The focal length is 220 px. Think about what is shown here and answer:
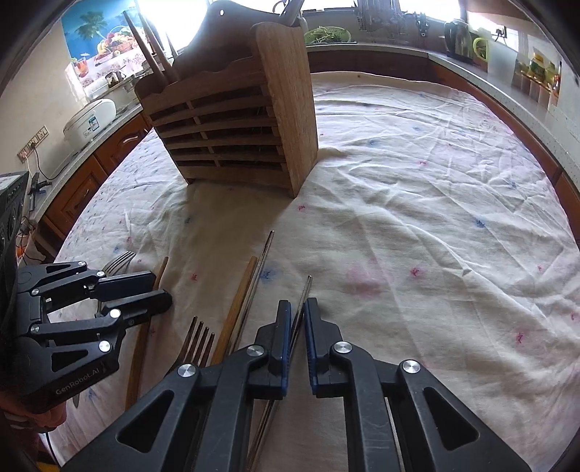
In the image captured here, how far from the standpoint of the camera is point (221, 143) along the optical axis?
161mm

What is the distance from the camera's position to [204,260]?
6.29 inches

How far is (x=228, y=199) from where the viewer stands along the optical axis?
194mm

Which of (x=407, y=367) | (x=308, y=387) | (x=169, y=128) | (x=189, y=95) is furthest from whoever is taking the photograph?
(x=169, y=128)

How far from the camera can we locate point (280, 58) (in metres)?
0.10

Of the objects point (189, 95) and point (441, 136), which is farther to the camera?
point (441, 136)

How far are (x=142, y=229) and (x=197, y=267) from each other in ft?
0.35

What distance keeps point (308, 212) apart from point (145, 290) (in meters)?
0.14

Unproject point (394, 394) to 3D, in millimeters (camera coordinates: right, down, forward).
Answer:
(36, 52, 62)

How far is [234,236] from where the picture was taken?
0.17 m

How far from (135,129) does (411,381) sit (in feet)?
4.40

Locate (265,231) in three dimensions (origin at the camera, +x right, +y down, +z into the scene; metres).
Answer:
(-0.022, -0.013, 0.166)

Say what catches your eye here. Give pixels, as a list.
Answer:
- metal chopstick (302, 301)

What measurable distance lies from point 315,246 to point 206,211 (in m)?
0.11

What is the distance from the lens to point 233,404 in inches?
2.06

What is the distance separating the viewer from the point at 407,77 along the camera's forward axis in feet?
2.40

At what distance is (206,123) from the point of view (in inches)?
5.77
